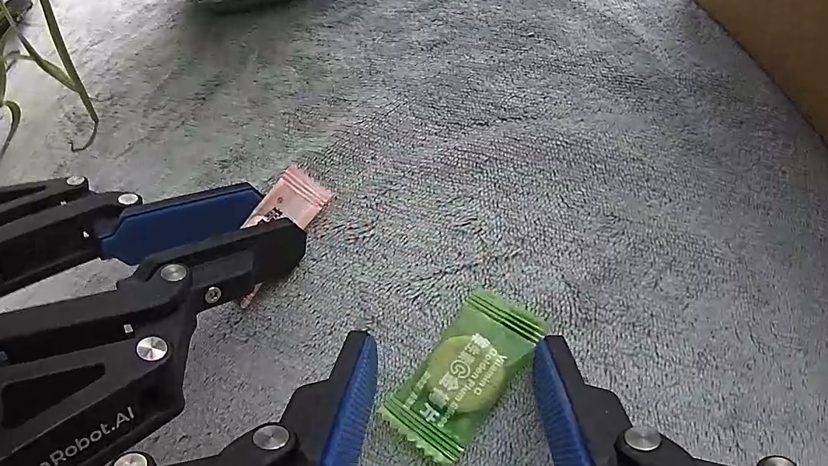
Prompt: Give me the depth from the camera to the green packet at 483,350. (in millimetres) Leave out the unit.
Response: 124

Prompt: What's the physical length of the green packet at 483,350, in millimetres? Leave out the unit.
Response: 46

